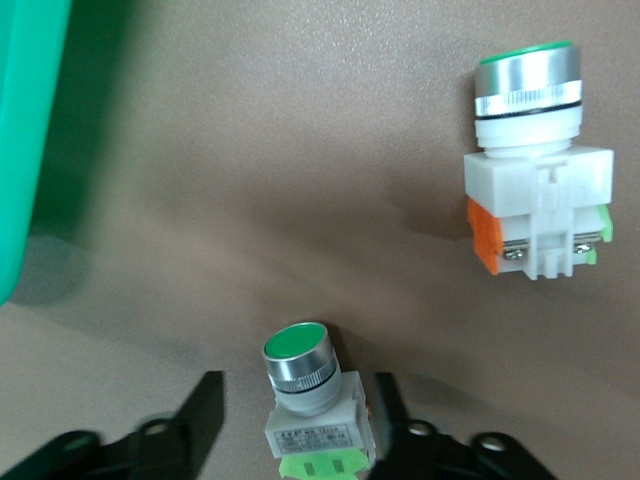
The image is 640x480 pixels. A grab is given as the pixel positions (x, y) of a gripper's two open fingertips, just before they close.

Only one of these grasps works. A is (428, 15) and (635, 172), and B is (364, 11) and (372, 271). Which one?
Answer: A

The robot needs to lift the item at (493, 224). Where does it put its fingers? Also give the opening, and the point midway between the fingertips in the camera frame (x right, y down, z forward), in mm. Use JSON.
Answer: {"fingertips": [[433, 176], [609, 145]], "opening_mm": 55, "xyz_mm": [64, -27, 125]}

